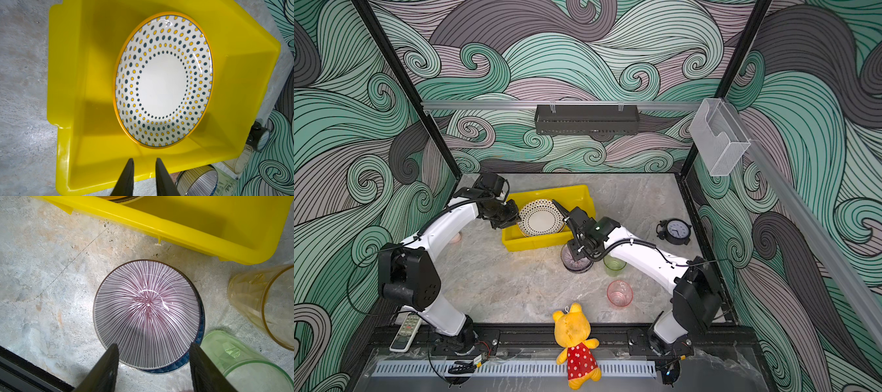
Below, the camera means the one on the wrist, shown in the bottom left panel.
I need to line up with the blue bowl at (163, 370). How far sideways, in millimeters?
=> Right by 12 mm
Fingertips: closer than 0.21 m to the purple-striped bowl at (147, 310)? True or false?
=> True
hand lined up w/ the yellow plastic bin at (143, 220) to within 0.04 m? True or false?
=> False
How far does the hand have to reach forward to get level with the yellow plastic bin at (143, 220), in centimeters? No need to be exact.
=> 7 cm
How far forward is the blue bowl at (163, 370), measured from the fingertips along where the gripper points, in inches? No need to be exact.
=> 1 in
